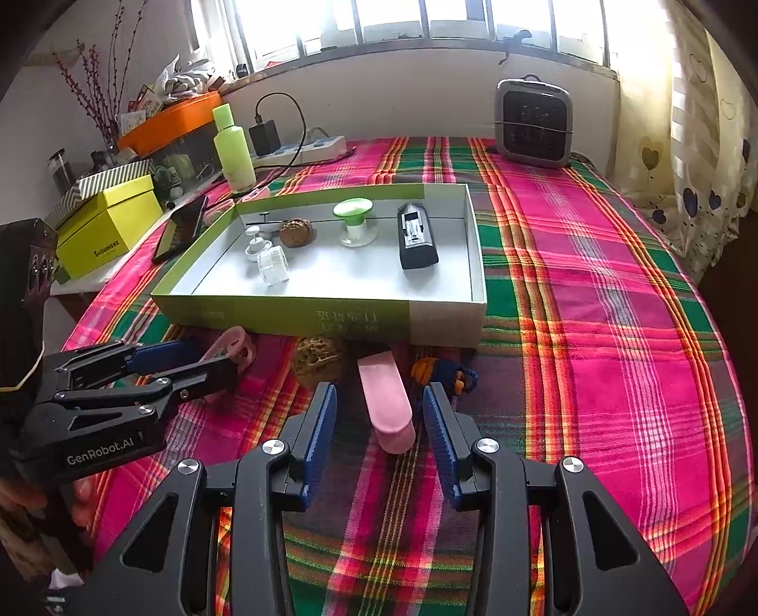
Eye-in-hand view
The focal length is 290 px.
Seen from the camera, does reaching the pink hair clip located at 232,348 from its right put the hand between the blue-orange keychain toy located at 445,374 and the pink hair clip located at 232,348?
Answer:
Yes
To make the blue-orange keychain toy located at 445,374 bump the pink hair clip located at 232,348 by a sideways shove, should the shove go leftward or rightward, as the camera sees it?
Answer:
Leftward
